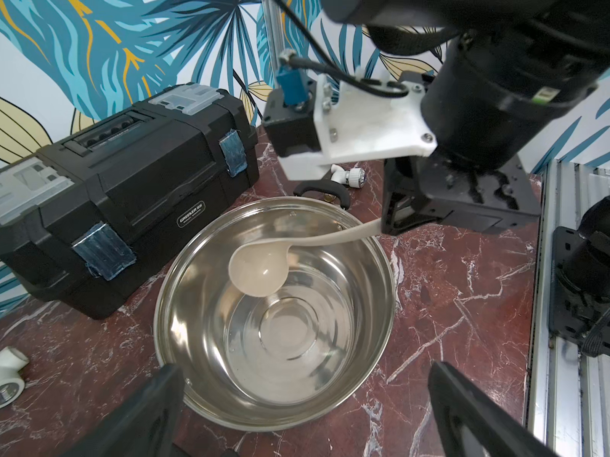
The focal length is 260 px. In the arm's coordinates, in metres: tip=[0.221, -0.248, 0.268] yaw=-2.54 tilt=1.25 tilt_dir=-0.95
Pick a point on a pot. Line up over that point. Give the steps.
Pot: at (185, 316)
Spot straight below the gripper: (320, 455)
Gap right in the image ≈ -0.154 m
Gap up in the image ≈ 0.113 m
Image right, in the arm's axes = (cos(yaw), sin(yaw)) = (cos(-2.54), sin(-2.54)) = (-0.824, -0.566)
Image up, in the arm's axes = (-sin(yaw), cos(yaw)) = (0.566, -0.824)
Move = gap right × image right + gap up × image up = -0.154 × (-0.824, -0.566) + 0.113 × (0.566, -0.824) = (0.191, -0.006) m
Goal = tip + move = (0.221, -0.248) + (0.191, -0.006) = (0.412, -0.254) m
Length of the move = √(0.191² + (-0.006)²) = 0.191 m
Lined up before the move (within 0.02 m)? 0.191 ≥ 0.02, so no
